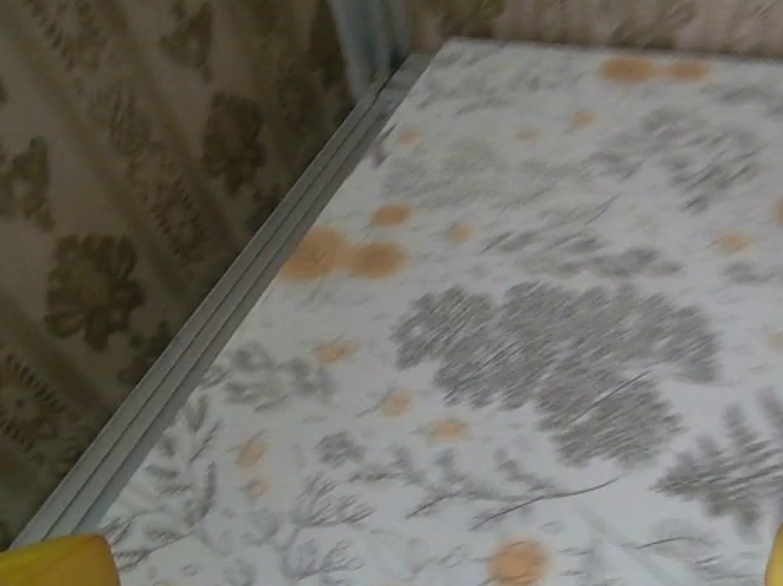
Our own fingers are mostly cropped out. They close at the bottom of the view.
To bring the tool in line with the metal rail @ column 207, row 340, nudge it left.
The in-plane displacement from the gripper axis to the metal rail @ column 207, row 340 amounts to 0.126m left and 0.096m down.
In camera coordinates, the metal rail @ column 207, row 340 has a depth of 0.364m.
